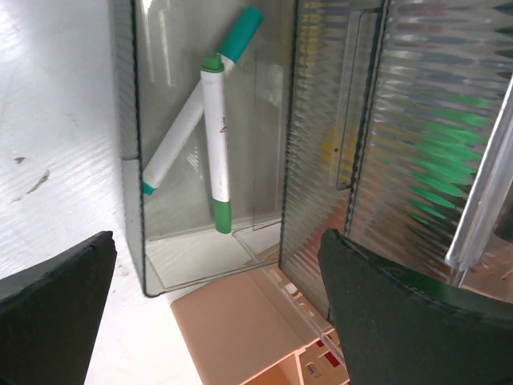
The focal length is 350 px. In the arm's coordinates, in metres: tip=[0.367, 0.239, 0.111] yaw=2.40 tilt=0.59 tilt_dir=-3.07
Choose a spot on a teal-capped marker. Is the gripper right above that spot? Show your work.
Teal-capped marker: pixel (237, 40)
Where the gripper would land: (167, 176)
Offset right in the image ≈ 0.046 m
Offset up in the image ≈ 0.074 m
Image right, in the arm's axes = (cos(yaw), sin(yaw)) = (cos(2.40), sin(2.40)) = (-0.737, 0.675)
Image up, in the arm's axes = (-sin(yaw), cos(yaw)) = (-0.675, -0.737)
Move = offset right × image right + offset up × image up = 0.046 × (-0.737, 0.675) + 0.074 × (-0.675, -0.737) = (-0.084, -0.023) m
Target = tip + move = (0.367, 0.239) + (-0.084, -0.023) = (0.283, 0.216) m
Distance to move = √((-0.084)² + (-0.023)²) = 0.087 m
Lined up (within 0.02 m)? 0.087 ≥ 0.02, so no
